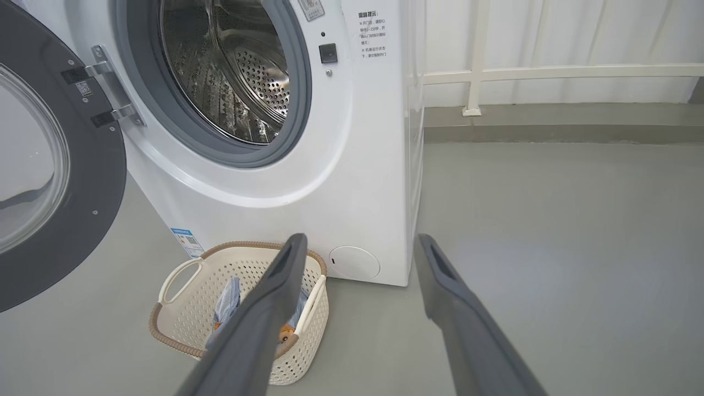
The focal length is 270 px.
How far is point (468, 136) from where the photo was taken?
1.01m

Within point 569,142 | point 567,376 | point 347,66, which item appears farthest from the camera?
point 569,142

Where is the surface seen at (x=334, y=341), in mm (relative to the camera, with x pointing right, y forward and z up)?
(-27, 495, -265)

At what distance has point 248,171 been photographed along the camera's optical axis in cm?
49.5

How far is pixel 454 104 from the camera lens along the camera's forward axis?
1.13 metres

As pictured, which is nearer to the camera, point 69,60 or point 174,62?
point 69,60

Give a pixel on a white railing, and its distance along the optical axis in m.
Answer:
(550, 72), 0.916 m

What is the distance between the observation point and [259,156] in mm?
462

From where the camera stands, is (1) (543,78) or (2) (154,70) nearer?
(2) (154,70)

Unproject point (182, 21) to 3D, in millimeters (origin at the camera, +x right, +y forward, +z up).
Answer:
(-330, 528, 345)

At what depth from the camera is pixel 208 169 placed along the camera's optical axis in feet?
1.70

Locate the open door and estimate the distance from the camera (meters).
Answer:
(105, 181), 0.447 meters

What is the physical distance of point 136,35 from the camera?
0.41m

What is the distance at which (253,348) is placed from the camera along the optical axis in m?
0.06

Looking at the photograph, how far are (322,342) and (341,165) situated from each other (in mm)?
328

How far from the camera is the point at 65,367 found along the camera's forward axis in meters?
0.53

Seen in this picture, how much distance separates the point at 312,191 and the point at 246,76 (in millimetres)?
395

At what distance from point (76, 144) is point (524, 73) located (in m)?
1.21

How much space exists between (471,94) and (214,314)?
1077 millimetres
